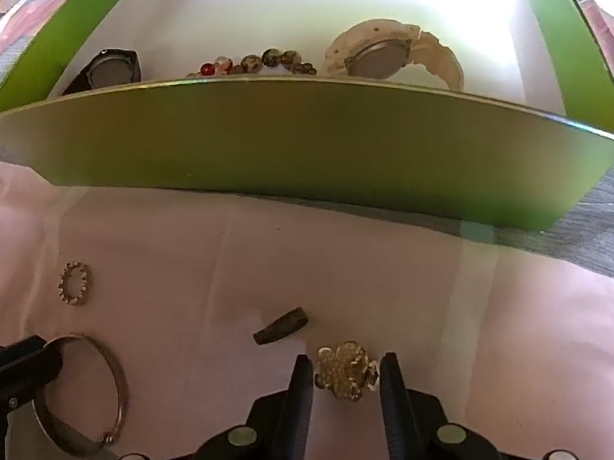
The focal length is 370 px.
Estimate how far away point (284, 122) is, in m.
0.108
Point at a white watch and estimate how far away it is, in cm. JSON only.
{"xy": [378, 47], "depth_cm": 14.3}
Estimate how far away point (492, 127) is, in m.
0.095
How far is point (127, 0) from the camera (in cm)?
17.7
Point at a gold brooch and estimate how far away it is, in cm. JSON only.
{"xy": [345, 369], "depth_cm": 12.0}
